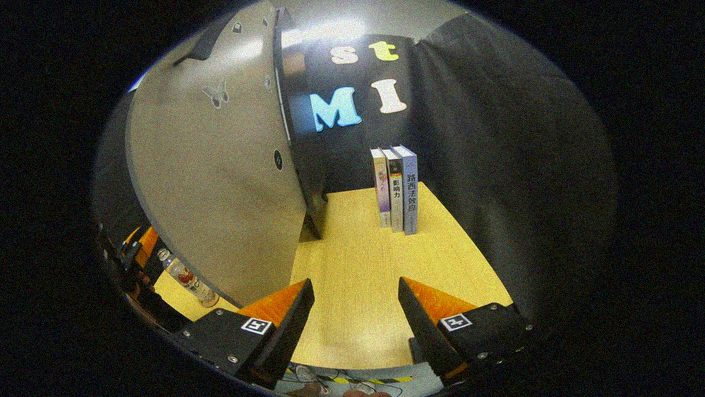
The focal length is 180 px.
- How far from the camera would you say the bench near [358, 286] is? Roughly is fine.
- 13 inches.
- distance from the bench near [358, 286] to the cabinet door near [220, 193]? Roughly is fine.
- 13 inches.
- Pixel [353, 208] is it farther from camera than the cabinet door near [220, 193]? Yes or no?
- Yes.
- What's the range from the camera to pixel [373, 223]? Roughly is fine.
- 21 inches.
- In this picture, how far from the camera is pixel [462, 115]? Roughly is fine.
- 26 inches.
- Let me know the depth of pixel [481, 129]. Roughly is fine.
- 23 inches.
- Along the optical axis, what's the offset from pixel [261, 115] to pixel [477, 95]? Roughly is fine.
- 12 inches.
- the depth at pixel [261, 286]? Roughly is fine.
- 6 inches.
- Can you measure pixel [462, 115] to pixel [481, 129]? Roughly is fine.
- 5 inches.
